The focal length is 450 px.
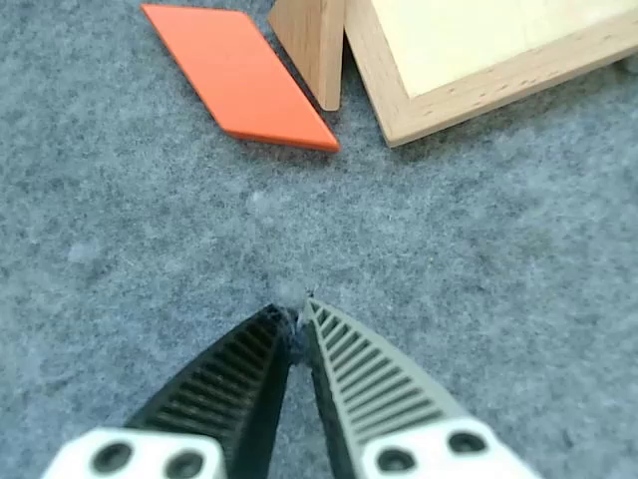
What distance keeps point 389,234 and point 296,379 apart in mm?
51

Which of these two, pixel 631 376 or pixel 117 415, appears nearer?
pixel 631 376

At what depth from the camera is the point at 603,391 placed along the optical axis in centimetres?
12.0

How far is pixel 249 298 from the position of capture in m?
0.138

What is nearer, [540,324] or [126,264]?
[540,324]

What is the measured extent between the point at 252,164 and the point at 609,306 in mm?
108

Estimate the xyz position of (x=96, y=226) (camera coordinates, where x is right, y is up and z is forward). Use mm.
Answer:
(-73, 5, 149)

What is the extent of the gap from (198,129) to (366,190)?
0.057m

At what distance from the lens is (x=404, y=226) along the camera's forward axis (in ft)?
0.431

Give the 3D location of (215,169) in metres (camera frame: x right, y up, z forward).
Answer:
(-0.032, 0.023, 0.142)

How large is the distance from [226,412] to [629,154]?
0.121 meters

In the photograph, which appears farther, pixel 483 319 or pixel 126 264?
pixel 126 264

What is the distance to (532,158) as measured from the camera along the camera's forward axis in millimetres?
125

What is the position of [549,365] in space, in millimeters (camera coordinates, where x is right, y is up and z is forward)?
(63, -34, 123)

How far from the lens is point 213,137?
0.143 metres

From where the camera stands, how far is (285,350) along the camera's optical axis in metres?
0.122

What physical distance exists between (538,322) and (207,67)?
119 millimetres

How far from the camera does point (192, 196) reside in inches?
5.64

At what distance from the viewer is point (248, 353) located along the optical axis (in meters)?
0.107

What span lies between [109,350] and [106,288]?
20 mm

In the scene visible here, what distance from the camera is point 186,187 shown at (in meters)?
0.144
